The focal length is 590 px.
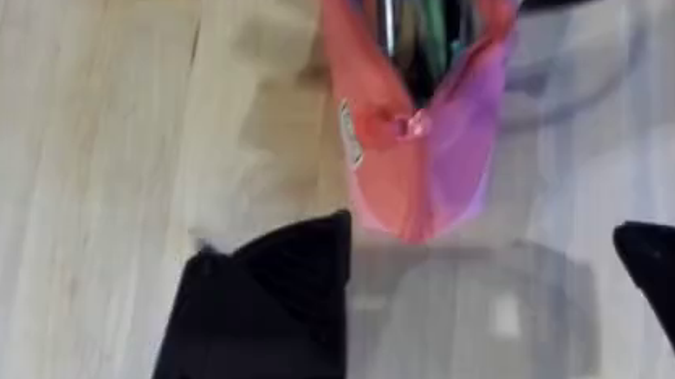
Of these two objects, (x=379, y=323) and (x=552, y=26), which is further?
(x=552, y=26)

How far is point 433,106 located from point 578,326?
169 mm

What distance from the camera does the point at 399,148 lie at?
0.283m

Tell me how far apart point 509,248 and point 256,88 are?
19.1cm

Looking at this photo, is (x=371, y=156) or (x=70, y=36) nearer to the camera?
(x=371, y=156)

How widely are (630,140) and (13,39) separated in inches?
16.23

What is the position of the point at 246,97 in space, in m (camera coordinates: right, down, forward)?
(-0.059, -0.060, 0.389)

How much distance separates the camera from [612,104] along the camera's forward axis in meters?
0.371

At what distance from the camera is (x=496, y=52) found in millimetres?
304

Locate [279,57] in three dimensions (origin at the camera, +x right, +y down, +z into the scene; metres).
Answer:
(-0.038, -0.087, 0.393)

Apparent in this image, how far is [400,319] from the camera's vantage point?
35.3cm

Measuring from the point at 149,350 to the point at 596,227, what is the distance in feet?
0.926

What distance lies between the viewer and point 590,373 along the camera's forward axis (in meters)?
0.340

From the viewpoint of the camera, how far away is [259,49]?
0.395m

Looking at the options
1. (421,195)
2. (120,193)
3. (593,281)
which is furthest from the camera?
(120,193)

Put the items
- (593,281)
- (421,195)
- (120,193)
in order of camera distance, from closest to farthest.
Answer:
1. (421,195)
2. (593,281)
3. (120,193)

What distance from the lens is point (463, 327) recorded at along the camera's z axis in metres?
0.349

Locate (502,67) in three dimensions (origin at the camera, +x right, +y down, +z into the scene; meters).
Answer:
(0.089, -0.066, 0.317)

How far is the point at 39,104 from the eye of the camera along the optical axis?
39.8 cm

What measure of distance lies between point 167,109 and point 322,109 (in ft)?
0.336

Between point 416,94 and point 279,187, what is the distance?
0.340 feet

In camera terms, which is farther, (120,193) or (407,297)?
(120,193)

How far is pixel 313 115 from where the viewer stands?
0.382 m
